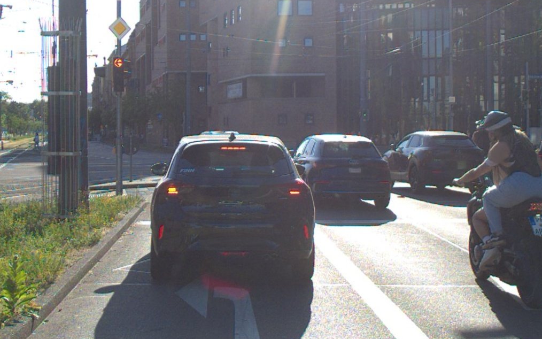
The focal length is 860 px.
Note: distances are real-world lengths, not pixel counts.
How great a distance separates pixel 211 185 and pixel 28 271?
1.91 metres

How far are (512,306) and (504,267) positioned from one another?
1.16ft

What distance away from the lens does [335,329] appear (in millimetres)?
6861

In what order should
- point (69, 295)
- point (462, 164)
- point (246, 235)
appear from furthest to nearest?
point (462, 164), point (246, 235), point (69, 295)

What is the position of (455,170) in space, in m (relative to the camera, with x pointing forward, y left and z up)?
(21.04, -4.48, -0.01)

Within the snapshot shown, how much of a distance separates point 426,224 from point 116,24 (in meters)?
10.1

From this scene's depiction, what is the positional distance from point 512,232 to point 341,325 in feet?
6.09

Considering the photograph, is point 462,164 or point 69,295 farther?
point 462,164

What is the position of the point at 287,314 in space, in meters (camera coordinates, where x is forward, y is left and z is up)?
(7.89, -0.15, -1.25)

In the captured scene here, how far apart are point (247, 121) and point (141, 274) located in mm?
70180

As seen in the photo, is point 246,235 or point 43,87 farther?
point 43,87

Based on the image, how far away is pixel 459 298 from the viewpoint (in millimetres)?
8095

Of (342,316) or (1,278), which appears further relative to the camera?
(1,278)

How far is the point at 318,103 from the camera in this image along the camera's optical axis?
77818mm

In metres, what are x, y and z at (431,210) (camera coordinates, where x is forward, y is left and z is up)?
(17.19, -3.18, -0.76)

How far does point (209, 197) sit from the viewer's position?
27.7 ft

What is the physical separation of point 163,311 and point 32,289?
3.92 ft

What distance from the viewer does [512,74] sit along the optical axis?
246ft

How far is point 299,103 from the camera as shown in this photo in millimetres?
77781

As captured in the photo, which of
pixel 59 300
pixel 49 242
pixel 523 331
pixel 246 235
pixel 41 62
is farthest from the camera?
pixel 41 62

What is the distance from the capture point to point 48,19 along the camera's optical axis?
44.1 ft

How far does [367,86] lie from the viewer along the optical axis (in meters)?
70.0

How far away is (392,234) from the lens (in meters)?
13.0
